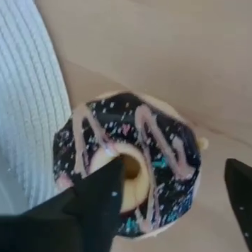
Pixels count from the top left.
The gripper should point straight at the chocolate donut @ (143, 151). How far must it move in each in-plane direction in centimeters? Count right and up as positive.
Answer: (-1.6, 1.2)
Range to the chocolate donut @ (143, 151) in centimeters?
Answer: 9.8
